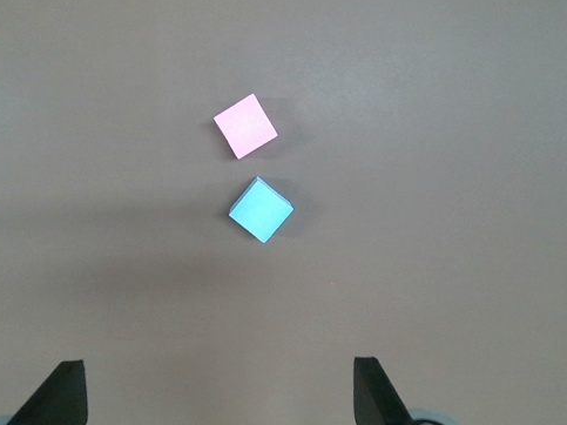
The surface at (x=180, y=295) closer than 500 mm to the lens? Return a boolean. false
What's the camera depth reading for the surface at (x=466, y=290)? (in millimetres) 683
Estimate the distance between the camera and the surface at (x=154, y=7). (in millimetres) 592
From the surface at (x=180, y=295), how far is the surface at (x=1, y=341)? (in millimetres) 285
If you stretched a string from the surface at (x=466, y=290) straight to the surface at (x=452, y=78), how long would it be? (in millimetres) 304
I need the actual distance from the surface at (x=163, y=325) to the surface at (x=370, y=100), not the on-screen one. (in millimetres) 441
